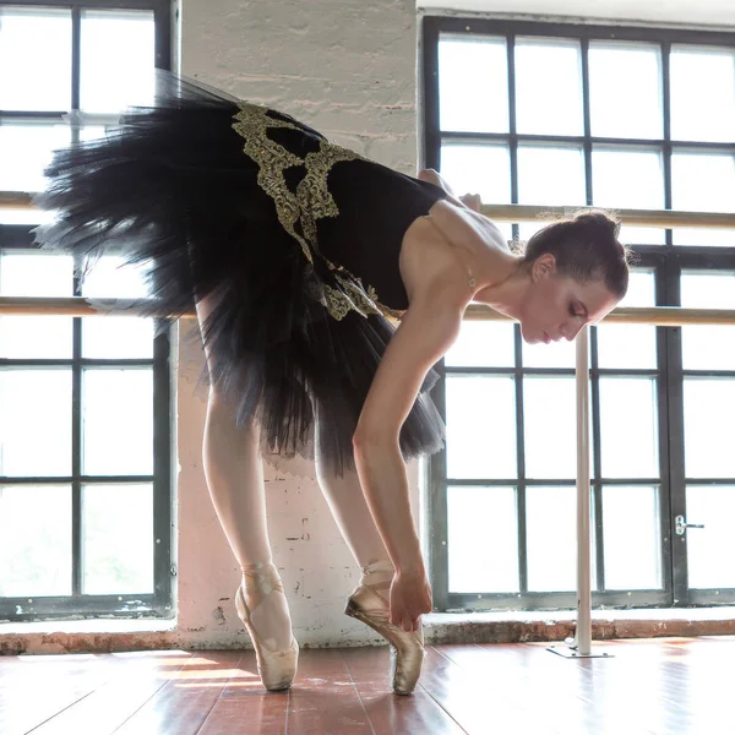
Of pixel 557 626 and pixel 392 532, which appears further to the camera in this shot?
pixel 557 626

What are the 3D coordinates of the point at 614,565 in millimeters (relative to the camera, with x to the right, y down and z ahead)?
(735, 589, 2582)

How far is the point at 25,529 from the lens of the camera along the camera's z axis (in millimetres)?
2418

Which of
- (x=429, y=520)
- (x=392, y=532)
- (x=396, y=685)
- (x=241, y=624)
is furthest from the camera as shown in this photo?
(x=429, y=520)

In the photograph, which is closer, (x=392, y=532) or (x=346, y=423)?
(x=392, y=532)

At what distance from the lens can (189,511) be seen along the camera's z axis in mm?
2100

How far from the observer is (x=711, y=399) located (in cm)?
268

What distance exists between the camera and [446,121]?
2654 mm

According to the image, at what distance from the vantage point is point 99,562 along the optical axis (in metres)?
2.43

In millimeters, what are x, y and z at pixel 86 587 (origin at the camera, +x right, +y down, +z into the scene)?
(-778, 608, 2400)

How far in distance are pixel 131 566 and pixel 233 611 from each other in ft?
1.60

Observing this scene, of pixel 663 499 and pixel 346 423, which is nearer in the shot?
pixel 346 423

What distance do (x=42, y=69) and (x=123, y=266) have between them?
4.47 ft

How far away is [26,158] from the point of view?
8.30 feet

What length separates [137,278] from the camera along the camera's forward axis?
59.4 inches

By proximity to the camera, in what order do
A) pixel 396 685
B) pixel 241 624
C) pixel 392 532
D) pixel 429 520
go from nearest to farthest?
pixel 392 532
pixel 396 685
pixel 241 624
pixel 429 520

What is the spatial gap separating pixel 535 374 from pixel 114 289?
1.43 metres

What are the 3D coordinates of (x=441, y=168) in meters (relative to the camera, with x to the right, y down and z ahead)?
(0.23, -0.61, 2.64)

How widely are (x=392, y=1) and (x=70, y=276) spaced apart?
119 cm

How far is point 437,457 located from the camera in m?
2.52

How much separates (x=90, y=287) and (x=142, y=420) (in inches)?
36.6

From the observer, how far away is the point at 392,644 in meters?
1.51

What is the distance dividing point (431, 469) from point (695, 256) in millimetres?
1053
